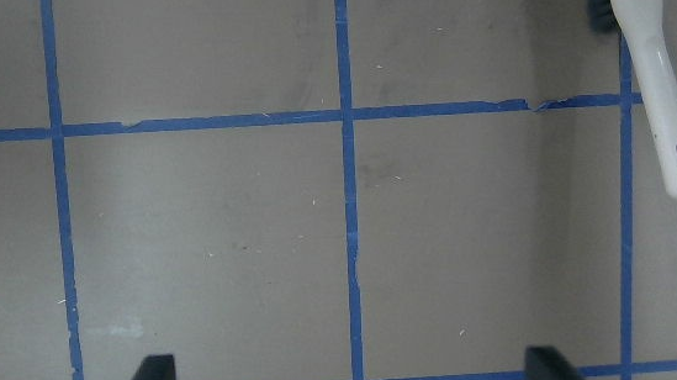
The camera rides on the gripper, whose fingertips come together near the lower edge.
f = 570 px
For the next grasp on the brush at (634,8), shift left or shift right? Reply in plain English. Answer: With the gripper as reference, the brush at (634,8) sits to the right.
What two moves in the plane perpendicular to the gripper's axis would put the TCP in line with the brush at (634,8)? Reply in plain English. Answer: The sideways and vertical offset from the gripper's axis to the brush at (634,8) is 9.1 inches right and 5.5 inches up.
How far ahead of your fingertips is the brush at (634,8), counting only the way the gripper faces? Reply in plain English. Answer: The approach depth from the fingertips to the brush at (634,8) is about 11.1 inches.
